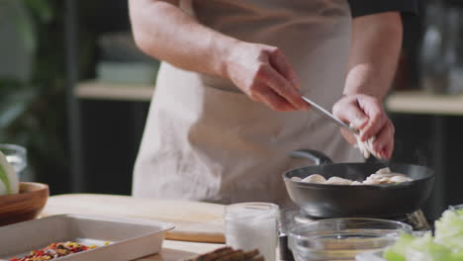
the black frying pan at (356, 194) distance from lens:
6.6 ft
